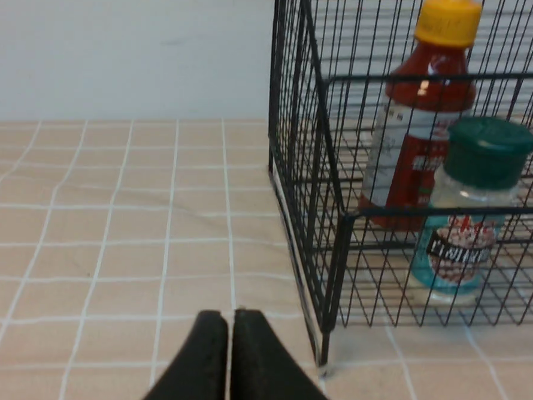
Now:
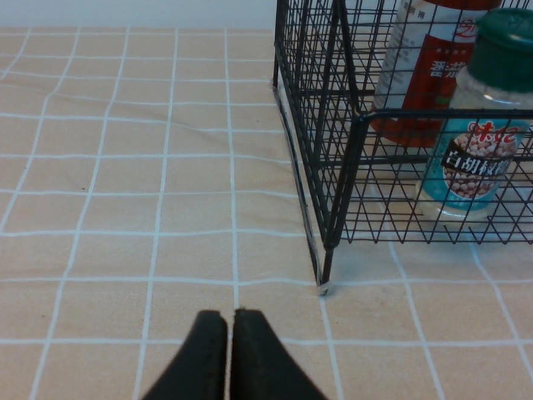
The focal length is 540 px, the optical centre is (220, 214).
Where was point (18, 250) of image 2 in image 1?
[26, 337]
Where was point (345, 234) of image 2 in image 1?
[340, 318]
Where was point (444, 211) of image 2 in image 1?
[432, 296]
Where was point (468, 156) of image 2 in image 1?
[450, 246]
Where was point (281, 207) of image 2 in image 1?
[278, 288]
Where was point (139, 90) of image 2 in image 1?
[142, 178]
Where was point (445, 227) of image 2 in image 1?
[435, 310]
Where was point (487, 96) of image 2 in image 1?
[463, 193]
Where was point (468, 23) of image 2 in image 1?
[443, 124]
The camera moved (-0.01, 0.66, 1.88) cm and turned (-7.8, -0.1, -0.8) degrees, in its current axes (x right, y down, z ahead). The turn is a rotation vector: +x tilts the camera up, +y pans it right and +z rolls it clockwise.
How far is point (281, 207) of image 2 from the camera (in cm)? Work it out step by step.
In image 1: (278, 288)
Lens distortion: small
Without the rotation = (278, 288) rotated by (7.8, 0.1, 0.8) degrees = (278, 215)
Disparity in y = 215 - 207 = 8 px, too small to triangulate
Depth ≈ 35.2 cm
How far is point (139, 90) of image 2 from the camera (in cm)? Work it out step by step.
In image 1: (142, 178)
Lens distortion: small
Without the rotation = (142, 178) rotated by (7.8, 0.1, 0.8) degrees = (143, 102)
Disparity in y = 102 - 90 = 12 px
Pixels from centre = 102 - 214 = -112 px
Depth = (focal length × move down - pixels from centre × move ahead) / disparity = (540 × 0.66 - (-112) × 1.88) / 12 = (356.4 - (-210.56)) / 12 = 566.96 / 12 = 47.2 cm
